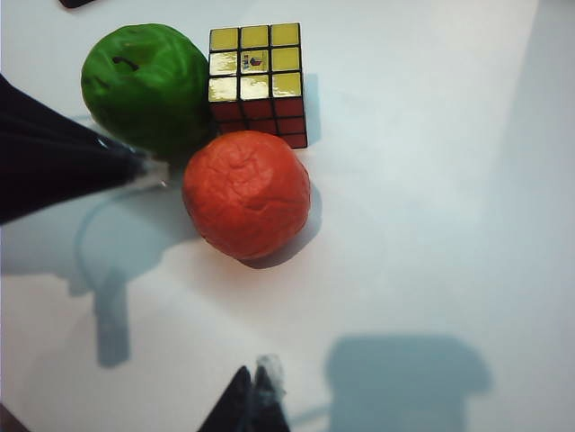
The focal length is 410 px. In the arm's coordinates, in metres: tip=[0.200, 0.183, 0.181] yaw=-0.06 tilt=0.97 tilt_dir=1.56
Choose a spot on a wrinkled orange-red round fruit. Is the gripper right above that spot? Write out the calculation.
Wrinkled orange-red round fruit: pixel (246, 182)
Spot straight below the gripper: (297, 389)
Error right in the image ~ -0.022 m
Error up in the image ~ 0.094 m
Image right, in the arm's axes = (cos(yaw), sin(yaw)) = (cos(-0.06), sin(-0.06)) = (0.998, -0.060)
Image up, in the arm's axes = (-sin(yaw), cos(yaw)) = (0.060, 0.998)
Move = error right * image right + error up * image up = -0.022 * (0.998, -0.060) + 0.094 * (0.060, 0.998) = (-0.016, 0.095) m
New position = tip + move = (0.200, 0.183) + (-0.016, 0.095) = (0.184, 0.278) m
Distance to move = sqrt((-0.016)**2 + 0.095**2) = 0.096 m
Lined up (within 0.02 m)? 0.096 >= 0.02, so no
